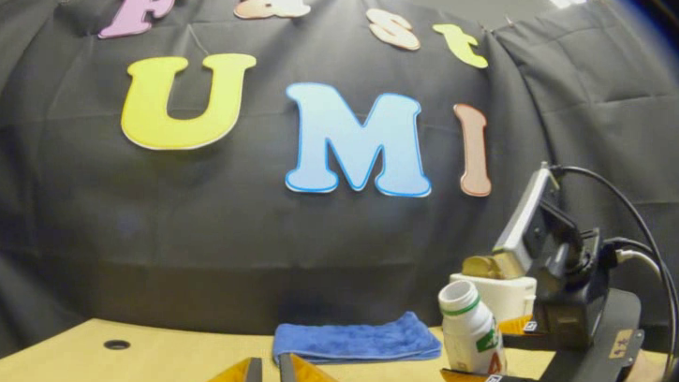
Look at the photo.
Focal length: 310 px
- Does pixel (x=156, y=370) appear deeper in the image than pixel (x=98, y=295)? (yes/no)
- No.
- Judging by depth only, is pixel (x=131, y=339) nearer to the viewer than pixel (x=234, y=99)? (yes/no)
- Yes.
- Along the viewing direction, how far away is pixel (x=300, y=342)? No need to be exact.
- Approximately 531 mm.
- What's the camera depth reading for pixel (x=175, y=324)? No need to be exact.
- Approximately 571 mm.
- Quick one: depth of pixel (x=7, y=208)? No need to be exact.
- Approximately 415 mm.
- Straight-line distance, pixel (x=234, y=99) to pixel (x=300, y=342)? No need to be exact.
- Approximately 675 mm.
